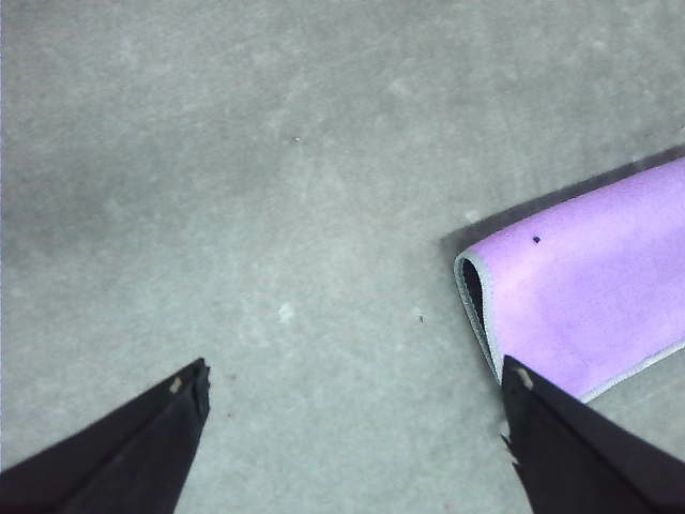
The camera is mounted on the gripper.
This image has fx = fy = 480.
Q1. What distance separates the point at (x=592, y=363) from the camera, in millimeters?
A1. 311 millimeters

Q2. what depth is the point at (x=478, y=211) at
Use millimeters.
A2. 301 millimeters

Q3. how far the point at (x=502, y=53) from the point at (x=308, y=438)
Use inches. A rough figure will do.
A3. 10 inches

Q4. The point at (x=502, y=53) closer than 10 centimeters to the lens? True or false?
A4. False

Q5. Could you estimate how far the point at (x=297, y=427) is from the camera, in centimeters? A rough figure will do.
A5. 27 centimeters

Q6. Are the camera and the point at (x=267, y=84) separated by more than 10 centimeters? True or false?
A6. True

